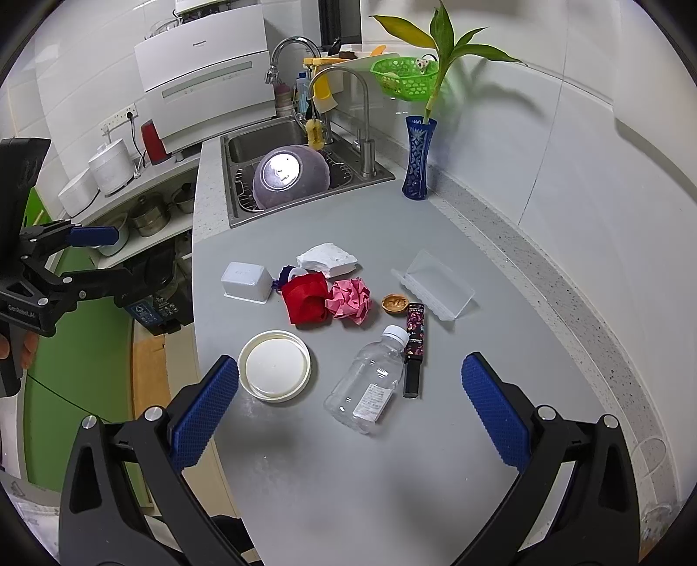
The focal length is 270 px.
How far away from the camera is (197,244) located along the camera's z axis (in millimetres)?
492

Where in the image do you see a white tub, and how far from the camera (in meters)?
[244,282], 0.374 meters

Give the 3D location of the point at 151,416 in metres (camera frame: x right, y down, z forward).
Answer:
(-0.064, 0.044, 0.061)

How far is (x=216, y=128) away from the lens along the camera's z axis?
0.94 metres

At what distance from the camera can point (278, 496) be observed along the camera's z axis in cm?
22.0

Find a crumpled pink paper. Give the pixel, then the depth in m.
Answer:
[350,301], 0.353 m

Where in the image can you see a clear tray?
(436, 288)

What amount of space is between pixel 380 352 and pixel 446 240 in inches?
9.90

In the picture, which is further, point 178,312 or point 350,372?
point 178,312

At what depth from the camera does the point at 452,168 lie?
0.49 metres

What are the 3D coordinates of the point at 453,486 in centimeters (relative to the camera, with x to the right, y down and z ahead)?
(11.7, 22.9, 21.8)

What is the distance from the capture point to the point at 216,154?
0.82 metres

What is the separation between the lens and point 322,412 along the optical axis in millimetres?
288

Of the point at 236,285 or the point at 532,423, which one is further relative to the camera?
the point at 236,285

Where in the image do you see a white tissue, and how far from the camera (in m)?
(328, 260), 0.396 m

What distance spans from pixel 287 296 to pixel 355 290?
8.8 centimetres

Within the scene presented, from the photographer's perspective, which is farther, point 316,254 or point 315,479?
point 316,254

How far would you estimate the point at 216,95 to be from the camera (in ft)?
2.65

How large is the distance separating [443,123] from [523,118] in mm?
199

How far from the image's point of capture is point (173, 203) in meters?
1.34

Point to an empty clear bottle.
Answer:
[368, 383]

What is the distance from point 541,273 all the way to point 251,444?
0.49 m

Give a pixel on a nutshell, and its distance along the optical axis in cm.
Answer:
[394,303], 37.4 cm
